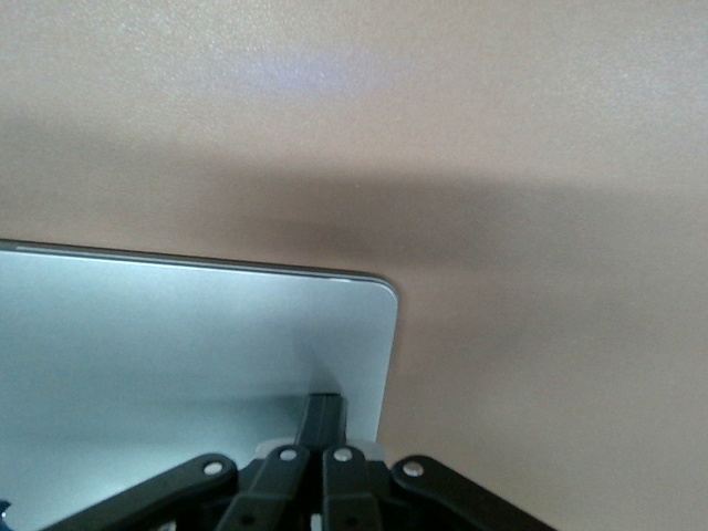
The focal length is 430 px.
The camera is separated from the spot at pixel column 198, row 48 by 12.8 centimetres.
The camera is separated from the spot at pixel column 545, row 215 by 15.5 centimetres.
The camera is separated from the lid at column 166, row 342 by 15.0 centimetres.
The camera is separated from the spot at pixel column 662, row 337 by 17.7 centimetres.
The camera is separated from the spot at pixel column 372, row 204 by 14.8 centimetres.
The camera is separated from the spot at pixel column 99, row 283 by 14.2 centimetres.
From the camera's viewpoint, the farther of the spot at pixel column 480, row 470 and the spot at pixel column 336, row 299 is the spot at pixel column 480, row 470.
